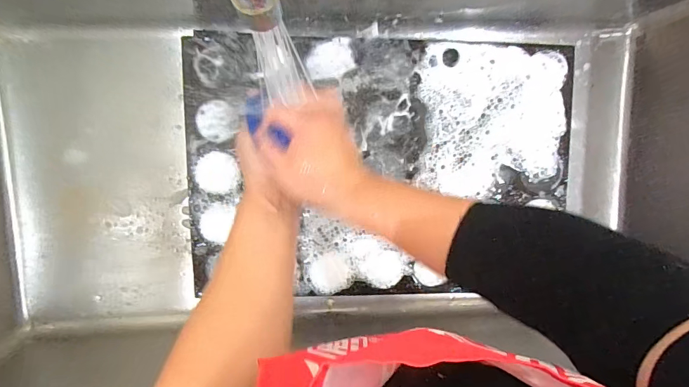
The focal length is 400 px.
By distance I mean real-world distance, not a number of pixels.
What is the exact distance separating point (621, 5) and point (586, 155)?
0.808 feet

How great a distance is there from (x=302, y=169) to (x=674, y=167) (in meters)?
0.641

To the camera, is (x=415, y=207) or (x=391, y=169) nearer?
(x=415, y=207)

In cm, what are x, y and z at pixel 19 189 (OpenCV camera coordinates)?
(-51.6, -0.7, 63.3)

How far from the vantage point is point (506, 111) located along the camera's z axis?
2.007 ft

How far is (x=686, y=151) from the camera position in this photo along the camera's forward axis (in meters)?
0.616

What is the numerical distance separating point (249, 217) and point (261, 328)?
9.5 cm

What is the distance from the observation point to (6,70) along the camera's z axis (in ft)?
1.988

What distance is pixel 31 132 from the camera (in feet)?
2.096

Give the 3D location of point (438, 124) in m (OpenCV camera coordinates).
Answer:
(0.145, -0.106, 0.612)

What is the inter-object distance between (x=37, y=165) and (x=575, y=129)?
3.004 ft

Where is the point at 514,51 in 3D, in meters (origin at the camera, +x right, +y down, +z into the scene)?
(0.259, -0.216, 0.604)

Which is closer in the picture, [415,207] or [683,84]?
[415,207]

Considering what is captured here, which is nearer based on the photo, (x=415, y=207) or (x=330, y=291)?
(x=415, y=207)

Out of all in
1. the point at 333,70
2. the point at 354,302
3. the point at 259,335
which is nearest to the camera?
the point at 259,335

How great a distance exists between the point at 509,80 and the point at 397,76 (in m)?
0.175

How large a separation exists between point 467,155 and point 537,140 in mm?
112

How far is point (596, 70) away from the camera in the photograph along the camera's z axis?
682mm

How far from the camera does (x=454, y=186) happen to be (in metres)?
0.619

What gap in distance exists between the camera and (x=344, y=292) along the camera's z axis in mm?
636

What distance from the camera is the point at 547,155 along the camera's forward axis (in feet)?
2.050

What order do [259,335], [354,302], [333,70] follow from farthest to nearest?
1. [354,302]
2. [333,70]
3. [259,335]

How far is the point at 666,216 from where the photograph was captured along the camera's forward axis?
65.9 cm
